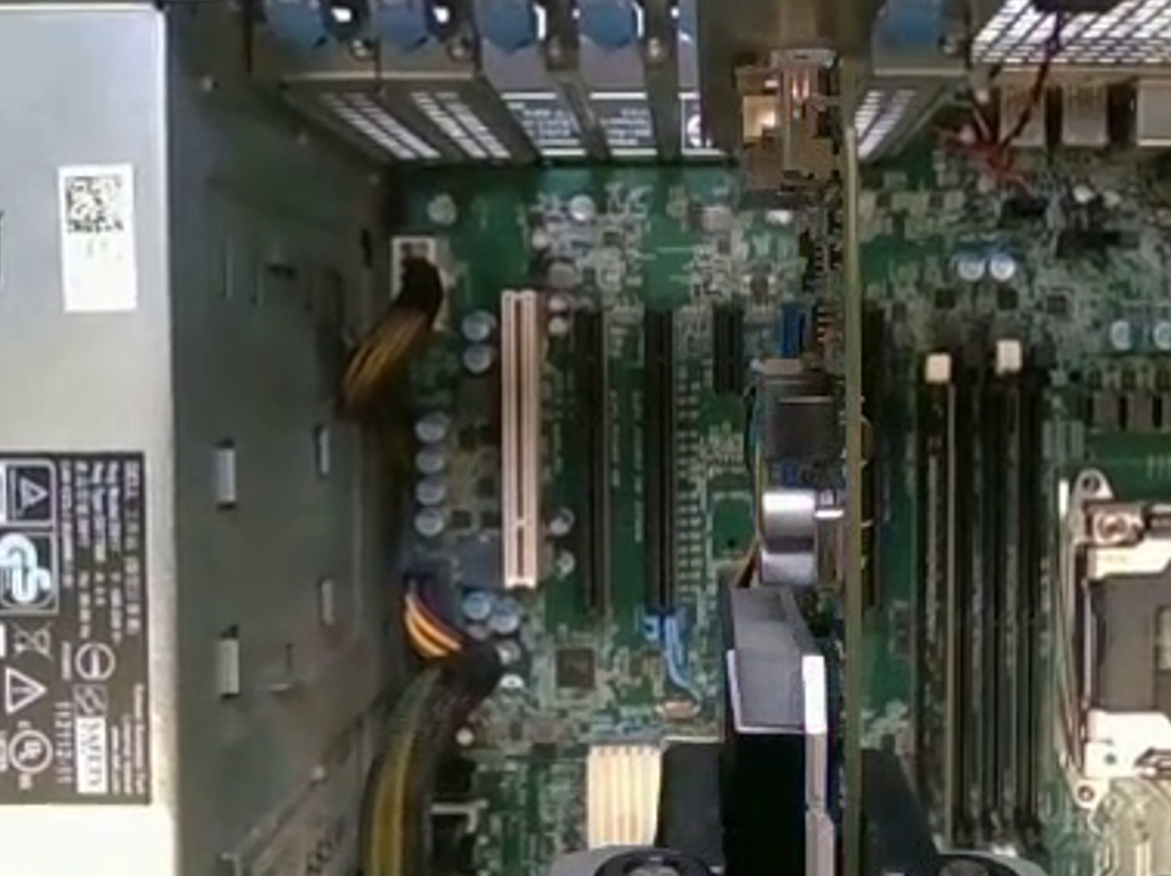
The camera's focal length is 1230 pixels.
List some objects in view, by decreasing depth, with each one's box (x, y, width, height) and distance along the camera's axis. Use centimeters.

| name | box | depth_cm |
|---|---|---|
| black RAM slot | [914, 378, 43, 452] | 36.5 |
| black RAM slot | [976, 368, 40, 474] | 36.4 |
| black RAM slot | [948, 371, 40, 474] | 36.4 |
| black RAM slot | [1007, 368, 37, 486] | 36.1 |
| black RAM slot | [641, 310, 34, 306] | 36.0 |
| black RAM slot | [570, 306, 40, 310] | 36.0 |
| black RAM slot | [861, 303, 34, 307] | 35.8 |
| black RAM slot | [713, 303, 34, 93] | 35.7 |

